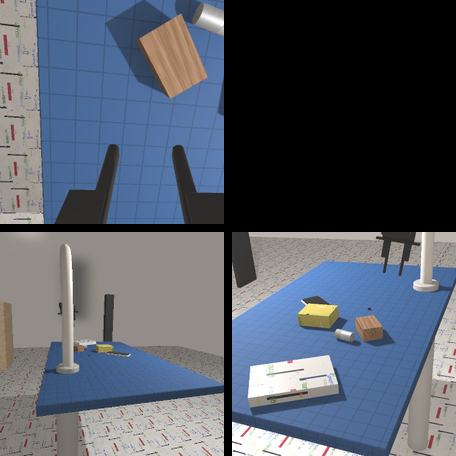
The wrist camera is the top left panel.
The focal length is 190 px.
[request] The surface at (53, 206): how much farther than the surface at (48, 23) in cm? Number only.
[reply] 7
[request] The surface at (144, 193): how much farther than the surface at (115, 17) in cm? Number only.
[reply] 7
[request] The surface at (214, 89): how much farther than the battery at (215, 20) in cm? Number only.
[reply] 5
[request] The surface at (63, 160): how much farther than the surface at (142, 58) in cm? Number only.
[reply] 4
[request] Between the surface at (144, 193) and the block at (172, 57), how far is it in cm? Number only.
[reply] 22
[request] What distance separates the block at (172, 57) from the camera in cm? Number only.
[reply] 23
